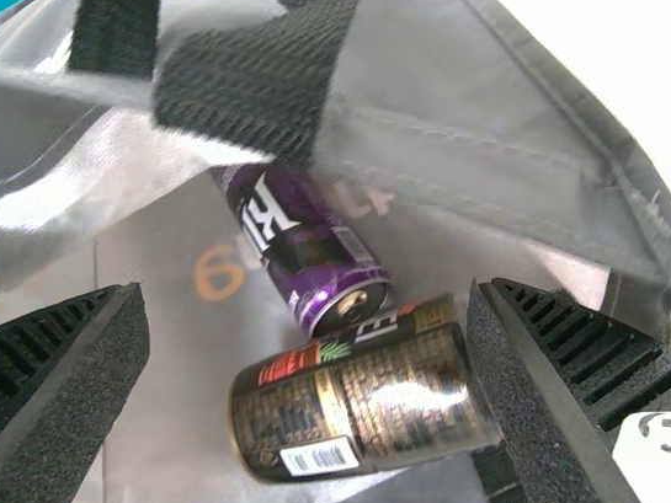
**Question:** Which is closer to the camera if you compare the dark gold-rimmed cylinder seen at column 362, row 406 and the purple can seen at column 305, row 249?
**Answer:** dark gold-rimmed cylinder

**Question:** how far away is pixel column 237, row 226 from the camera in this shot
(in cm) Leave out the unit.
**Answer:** 33.8

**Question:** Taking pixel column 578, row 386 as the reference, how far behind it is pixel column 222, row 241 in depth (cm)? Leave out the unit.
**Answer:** 26.1

